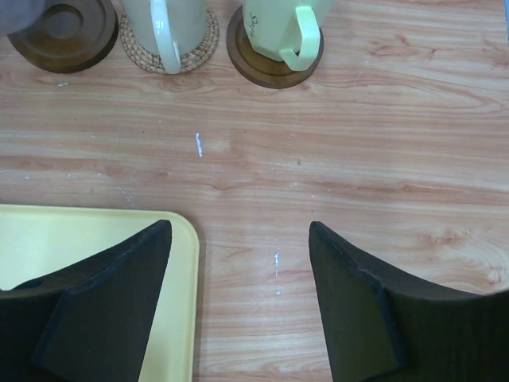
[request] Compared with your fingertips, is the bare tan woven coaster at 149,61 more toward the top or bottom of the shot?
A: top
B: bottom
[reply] A: top
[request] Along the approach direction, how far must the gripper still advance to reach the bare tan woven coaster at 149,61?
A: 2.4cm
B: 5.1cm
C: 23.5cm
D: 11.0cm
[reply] C: 23.5cm
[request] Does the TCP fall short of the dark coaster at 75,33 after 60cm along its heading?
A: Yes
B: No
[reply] B: No
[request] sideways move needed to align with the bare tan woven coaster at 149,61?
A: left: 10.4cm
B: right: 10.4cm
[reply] A: left: 10.4cm
